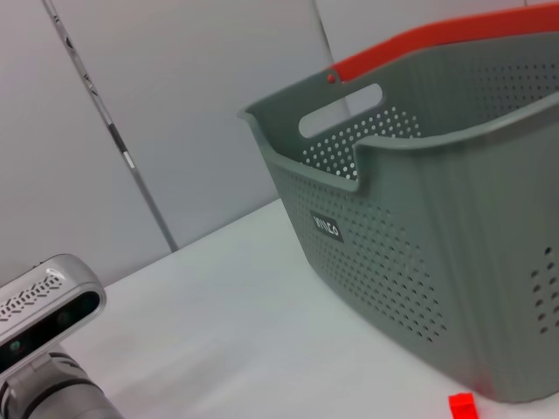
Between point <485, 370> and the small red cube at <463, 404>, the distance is 28 millimetres.
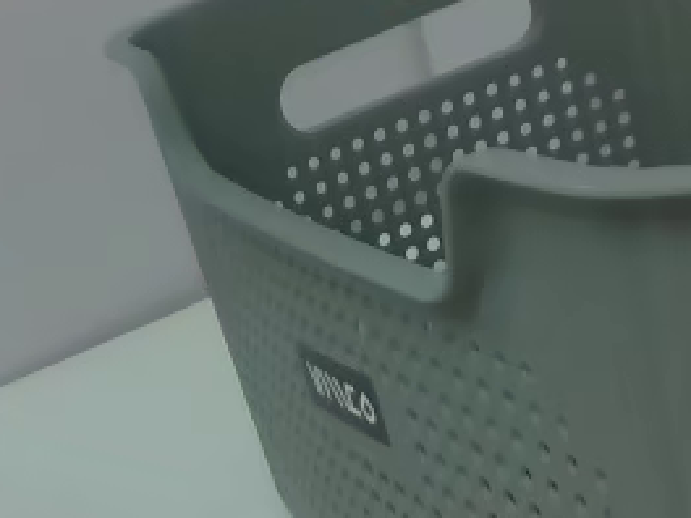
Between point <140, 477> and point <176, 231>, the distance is 219 millimetres.
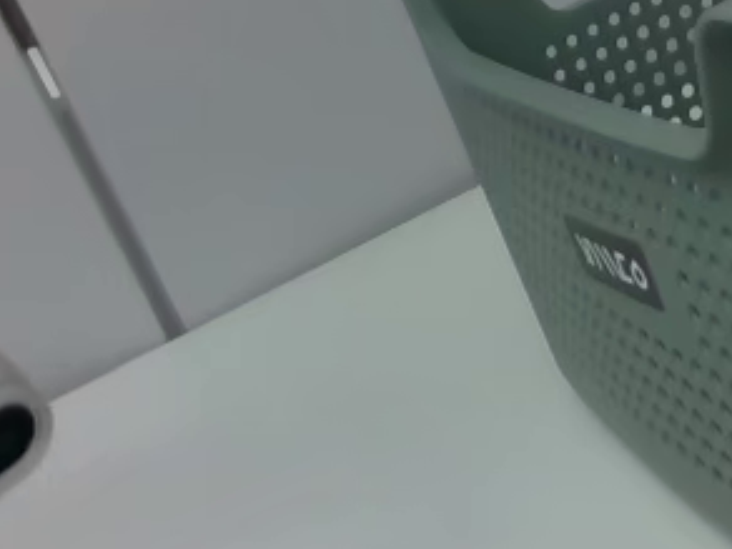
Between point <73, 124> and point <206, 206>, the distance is 84 millimetres.
